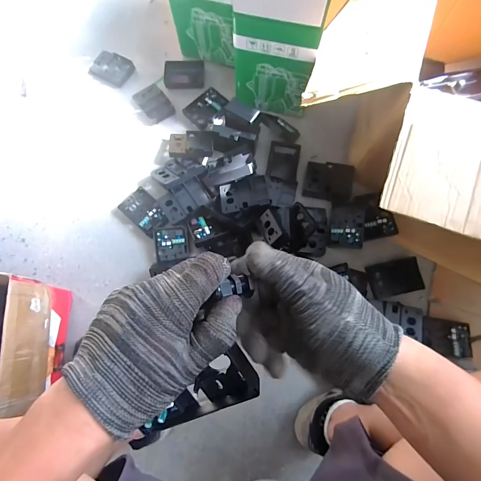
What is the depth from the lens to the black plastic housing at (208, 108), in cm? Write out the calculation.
Opposite edges: (191, 123), (220, 93)
Real size across the view ≈ 12.7 cm
Size in pixels = √((220 - 191)² + (123 - 93)²) = 42 px
Focal length ≈ 290 px
Depth = focal length × real size / size in pixels = 290 × 12.7 / 42 = 87.7 cm
